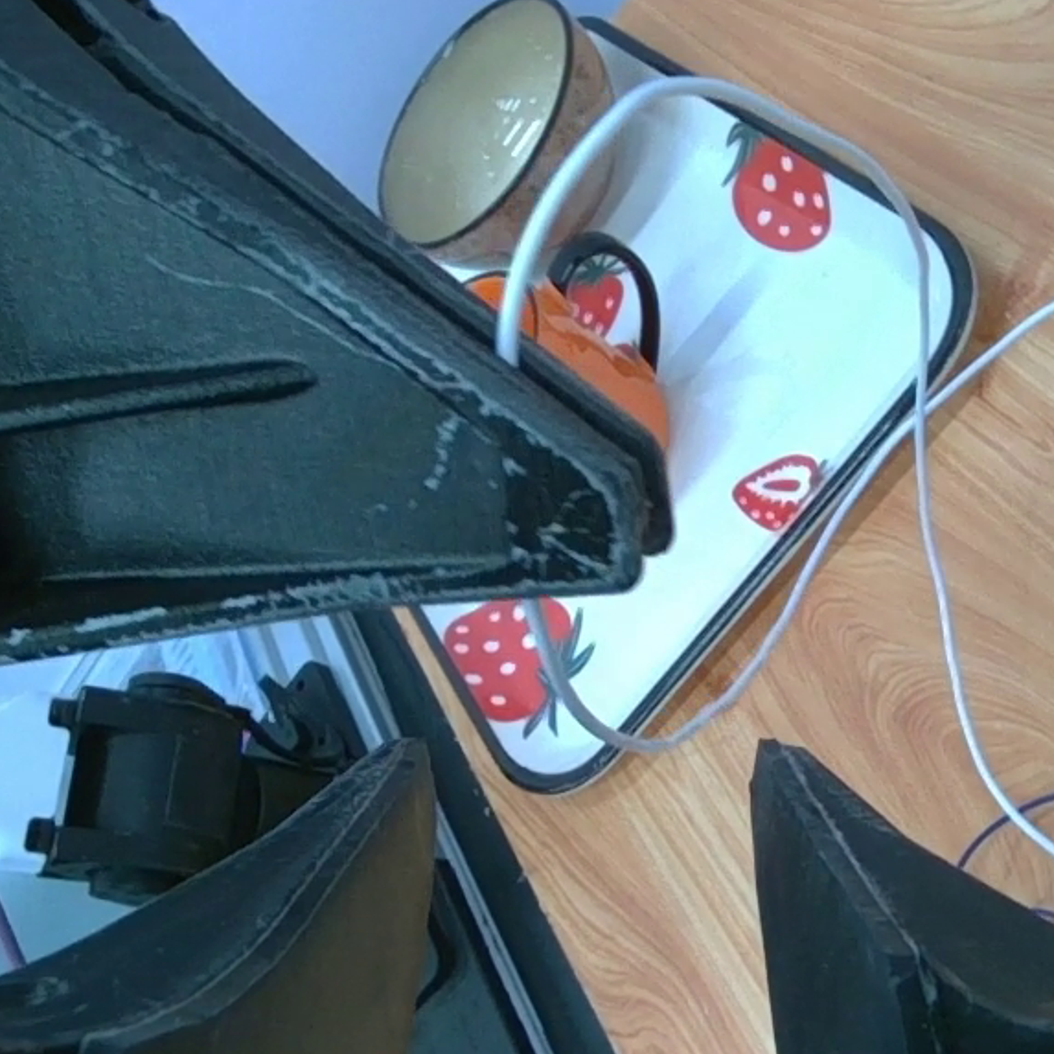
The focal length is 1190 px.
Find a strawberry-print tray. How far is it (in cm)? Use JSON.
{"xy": [766, 236], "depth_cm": 49.0}
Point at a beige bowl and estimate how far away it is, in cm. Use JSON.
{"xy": [512, 92], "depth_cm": 53.9}
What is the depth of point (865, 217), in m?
0.448
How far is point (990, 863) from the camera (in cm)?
35.7
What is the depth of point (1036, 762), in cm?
35.7
